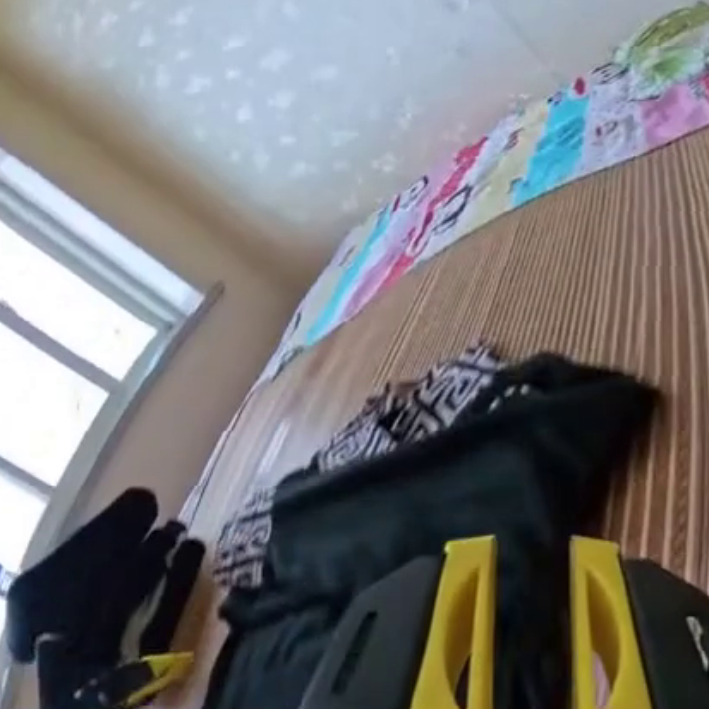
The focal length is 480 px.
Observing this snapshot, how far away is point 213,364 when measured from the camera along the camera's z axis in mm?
1753

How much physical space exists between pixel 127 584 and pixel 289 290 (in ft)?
4.593

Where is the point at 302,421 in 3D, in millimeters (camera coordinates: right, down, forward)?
(-79, 97, 748)

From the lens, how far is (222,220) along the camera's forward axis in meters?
1.967

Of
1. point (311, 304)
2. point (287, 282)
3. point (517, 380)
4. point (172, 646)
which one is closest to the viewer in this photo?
point (517, 380)

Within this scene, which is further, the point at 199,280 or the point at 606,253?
the point at 199,280

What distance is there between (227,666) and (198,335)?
1.475m

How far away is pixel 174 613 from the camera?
2.388 feet

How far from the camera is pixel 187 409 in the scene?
1645mm

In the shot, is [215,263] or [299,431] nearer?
[299,431]

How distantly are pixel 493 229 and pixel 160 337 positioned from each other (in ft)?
5.080

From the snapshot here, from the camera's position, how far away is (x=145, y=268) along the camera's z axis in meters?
1.870

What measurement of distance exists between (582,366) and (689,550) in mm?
144

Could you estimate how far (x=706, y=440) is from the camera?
7.58 inches

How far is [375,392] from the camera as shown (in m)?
0.584

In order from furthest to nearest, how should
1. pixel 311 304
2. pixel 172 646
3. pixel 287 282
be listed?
pixel 287 282 → pixel 311 304 → pixel 172 646

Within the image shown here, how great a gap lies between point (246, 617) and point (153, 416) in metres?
1.301

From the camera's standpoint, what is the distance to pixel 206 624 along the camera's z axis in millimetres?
605

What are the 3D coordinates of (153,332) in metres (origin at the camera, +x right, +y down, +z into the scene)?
(-0.786, -0.132, 1.941)

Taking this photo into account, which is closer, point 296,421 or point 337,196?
point 296,421

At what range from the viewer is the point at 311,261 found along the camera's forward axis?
195.8 centimetres

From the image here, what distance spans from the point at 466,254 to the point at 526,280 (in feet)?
0.685

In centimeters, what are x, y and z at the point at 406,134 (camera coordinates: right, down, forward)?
(10.8, -66.0, 145.0)
